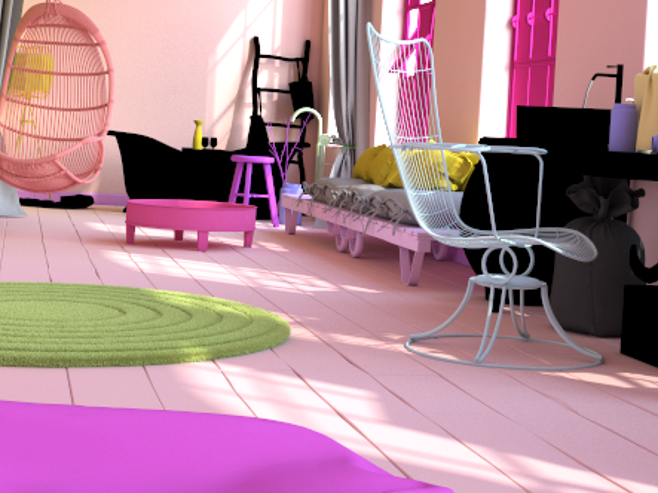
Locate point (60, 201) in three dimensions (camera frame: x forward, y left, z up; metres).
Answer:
(12.01, 2.44, 0.42)

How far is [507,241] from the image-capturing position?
4831 millimetres

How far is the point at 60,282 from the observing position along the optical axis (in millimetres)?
6521

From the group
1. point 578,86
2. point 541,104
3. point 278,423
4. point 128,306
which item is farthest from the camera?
point 541,104

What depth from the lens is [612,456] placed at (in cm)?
348

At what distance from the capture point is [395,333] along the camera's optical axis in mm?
5469

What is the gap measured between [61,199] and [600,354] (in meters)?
7.61

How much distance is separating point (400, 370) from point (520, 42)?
4.39 metres

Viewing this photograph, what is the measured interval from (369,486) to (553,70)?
667cm

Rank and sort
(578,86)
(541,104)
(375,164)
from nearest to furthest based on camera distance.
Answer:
(578,86) → (541,104) → (375,164)

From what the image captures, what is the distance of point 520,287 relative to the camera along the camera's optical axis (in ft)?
16.3

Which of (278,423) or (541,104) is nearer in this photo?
(278,423)

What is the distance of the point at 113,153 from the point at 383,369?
8.67 m

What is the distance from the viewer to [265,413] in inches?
149

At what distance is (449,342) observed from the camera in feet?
17.4

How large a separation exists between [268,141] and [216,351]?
8.40 metres

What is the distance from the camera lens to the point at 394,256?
29.7 feet

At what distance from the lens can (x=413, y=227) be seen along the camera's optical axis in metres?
7.44

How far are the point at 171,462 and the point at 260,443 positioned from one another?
0.13 meters

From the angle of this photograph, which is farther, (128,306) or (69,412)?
(128,306)

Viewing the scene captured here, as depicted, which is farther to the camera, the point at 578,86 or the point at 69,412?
the point at 578,86

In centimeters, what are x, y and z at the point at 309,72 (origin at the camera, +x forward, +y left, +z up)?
(1323, 19, 176)

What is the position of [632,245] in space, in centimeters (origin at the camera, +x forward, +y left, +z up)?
(541, -125, 0)
